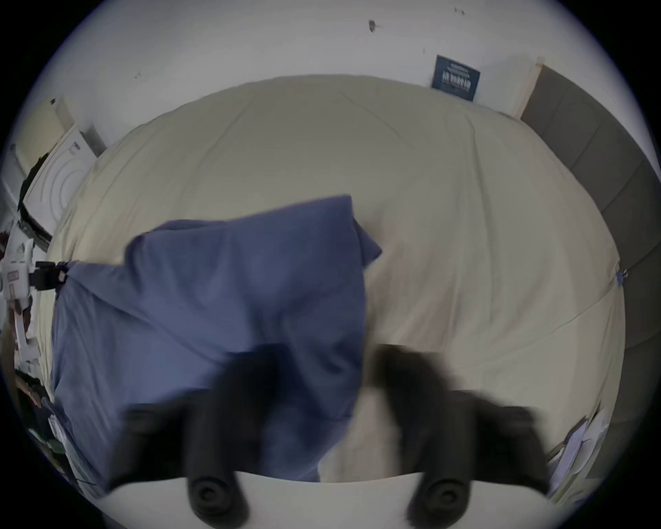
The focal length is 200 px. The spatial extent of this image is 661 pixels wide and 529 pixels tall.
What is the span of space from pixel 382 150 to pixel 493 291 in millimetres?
175

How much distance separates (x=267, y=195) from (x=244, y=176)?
0.143 feet

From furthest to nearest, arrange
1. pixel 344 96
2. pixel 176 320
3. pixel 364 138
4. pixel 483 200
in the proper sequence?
pixel 344 96 → pixel 364 138 → pixel 483 200 → pixel 176 320

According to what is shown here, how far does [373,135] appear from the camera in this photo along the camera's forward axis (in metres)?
0.196

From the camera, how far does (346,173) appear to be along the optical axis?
16.7 centimetres

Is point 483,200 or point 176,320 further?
point 483,200

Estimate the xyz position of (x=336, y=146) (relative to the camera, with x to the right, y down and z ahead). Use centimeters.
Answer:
(0.6, -12.8, 18.6)

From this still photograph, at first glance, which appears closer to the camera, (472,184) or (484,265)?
(484,265)

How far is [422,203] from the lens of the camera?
6.00 inches

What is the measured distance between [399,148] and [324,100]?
0.183m

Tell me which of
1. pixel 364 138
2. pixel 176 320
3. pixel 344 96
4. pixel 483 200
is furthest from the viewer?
pixel 344 96

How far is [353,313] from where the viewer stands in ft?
0.387

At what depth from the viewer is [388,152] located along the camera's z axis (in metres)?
0.181

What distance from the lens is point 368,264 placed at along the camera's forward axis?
0.434 feet

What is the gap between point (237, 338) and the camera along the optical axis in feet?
0.368

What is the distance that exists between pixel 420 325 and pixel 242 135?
295mm

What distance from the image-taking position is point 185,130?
248mm

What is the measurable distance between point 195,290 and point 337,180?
0.148 meters

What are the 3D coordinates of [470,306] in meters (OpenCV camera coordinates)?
(0.103, 0.031, 0.118)

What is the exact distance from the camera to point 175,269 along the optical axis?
0.124m

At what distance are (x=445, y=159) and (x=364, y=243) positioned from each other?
0.156 metres

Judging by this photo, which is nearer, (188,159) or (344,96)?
(188,159)

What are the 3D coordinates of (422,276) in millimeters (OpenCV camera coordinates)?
(65, 8, 128)
